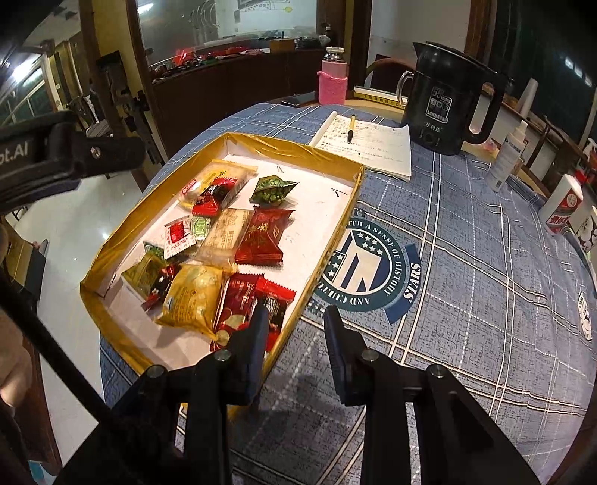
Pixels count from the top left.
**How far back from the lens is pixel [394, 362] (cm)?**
approx. 7.2 centimeters

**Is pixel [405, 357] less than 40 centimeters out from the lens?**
yep

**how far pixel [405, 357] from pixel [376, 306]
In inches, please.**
approx. 2.3 inches

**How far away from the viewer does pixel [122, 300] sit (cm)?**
approx. 20.3 centimeters

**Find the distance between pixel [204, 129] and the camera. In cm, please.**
approx. 111.8 centimeters

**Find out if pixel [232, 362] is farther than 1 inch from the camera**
yep

